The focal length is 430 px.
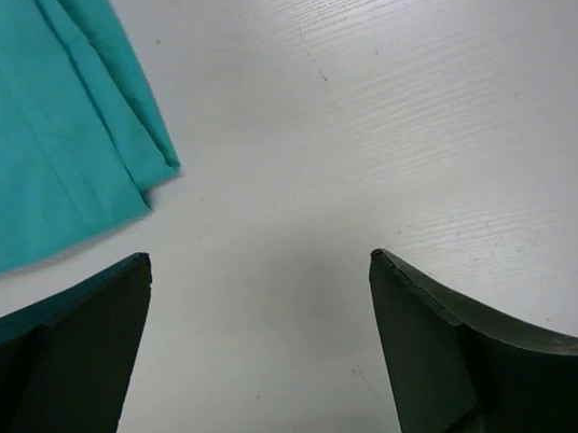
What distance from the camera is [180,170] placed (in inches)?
12.70

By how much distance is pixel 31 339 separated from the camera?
0.250ft

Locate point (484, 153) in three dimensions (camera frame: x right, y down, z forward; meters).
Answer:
(0.128, -0.041, 0.280)

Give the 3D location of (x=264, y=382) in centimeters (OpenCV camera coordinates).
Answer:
(-2.1, 14.1, 36.4)

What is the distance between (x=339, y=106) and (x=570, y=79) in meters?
0.141

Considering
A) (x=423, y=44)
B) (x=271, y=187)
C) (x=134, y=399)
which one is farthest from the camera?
(x=134, y=399)

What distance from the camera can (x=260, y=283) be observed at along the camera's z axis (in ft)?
1.108

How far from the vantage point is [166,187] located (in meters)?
0.329

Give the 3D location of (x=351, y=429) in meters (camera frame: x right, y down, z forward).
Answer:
(0.052, 0.178, 0.361)

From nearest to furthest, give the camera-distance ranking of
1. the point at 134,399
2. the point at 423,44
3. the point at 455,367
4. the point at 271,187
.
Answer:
the point at 455,367 < the point at 423,44 < the point at 271,187 < the point at 134,399

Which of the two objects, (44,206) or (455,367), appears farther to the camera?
(44,206)

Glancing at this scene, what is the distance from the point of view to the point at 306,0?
0.272 m

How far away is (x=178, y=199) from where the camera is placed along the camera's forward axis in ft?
1.083

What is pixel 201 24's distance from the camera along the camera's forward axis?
0.288 m

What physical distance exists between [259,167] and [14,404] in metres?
0.251

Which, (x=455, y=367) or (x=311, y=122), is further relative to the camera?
(x=311, y=122)

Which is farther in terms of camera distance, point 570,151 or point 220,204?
point 220,204

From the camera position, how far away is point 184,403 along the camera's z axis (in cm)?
38.7

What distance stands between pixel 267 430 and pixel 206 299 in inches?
5.20

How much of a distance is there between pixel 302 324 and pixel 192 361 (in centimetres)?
10.8

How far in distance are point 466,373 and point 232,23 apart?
0.892 ft

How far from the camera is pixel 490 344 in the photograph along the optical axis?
0.228 ft

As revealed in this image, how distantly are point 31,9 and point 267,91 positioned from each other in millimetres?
180
